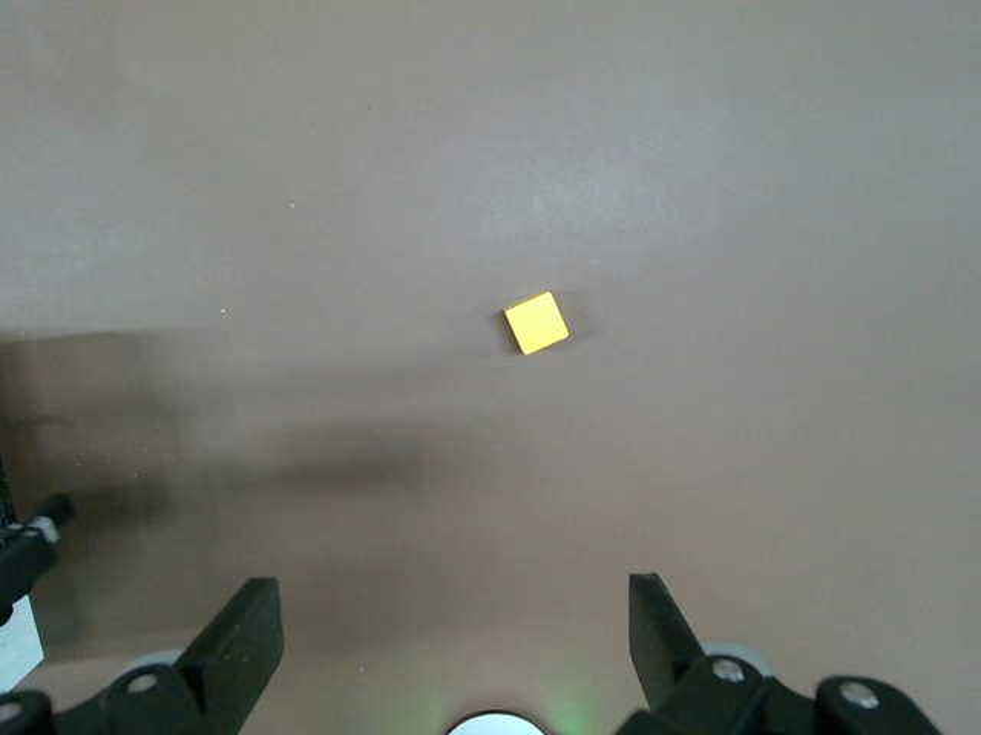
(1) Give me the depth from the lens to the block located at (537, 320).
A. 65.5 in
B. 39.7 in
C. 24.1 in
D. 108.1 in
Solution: C. 24.1 in
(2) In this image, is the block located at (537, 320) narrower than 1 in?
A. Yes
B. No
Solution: B. No
